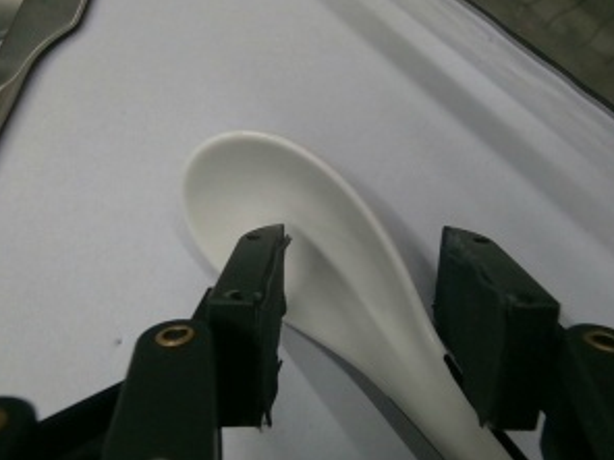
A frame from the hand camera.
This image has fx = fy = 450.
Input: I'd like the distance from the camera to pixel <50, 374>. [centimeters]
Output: 11.2cm
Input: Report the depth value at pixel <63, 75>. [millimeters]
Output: 142mm
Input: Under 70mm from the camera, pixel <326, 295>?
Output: no
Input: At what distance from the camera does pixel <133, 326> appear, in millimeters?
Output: 114mm
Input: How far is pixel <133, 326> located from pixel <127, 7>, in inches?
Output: 4.1in
